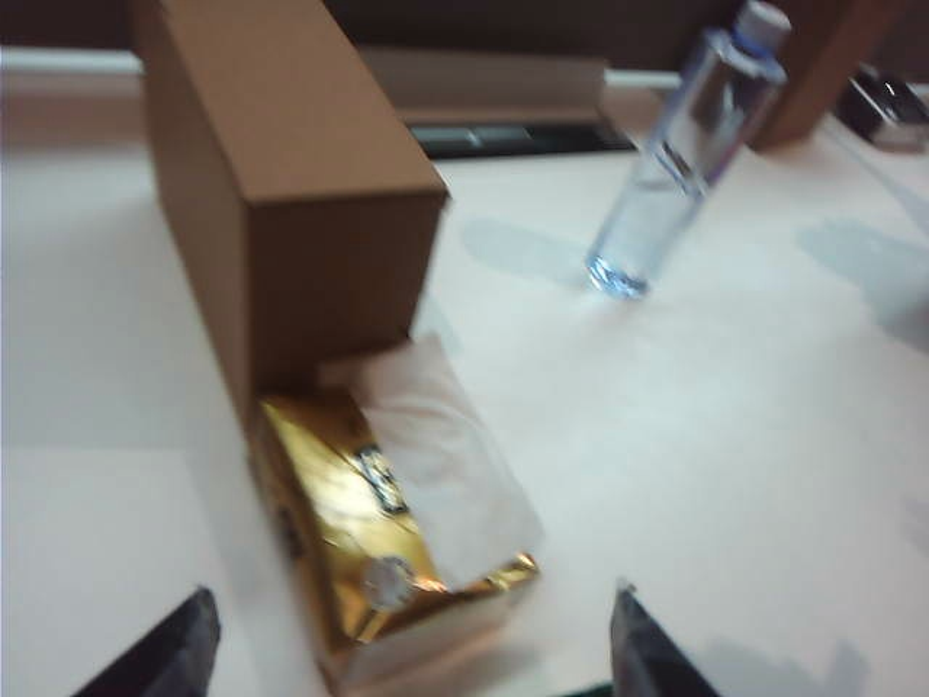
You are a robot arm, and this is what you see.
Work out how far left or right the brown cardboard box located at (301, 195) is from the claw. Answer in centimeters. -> 6.1 cm left
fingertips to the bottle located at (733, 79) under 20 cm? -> No
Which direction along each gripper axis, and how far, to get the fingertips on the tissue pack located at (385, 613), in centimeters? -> 3.0 cm left; 15.2 cm down; 12.5 cm forward
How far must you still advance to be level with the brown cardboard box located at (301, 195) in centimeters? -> 19.0 cm
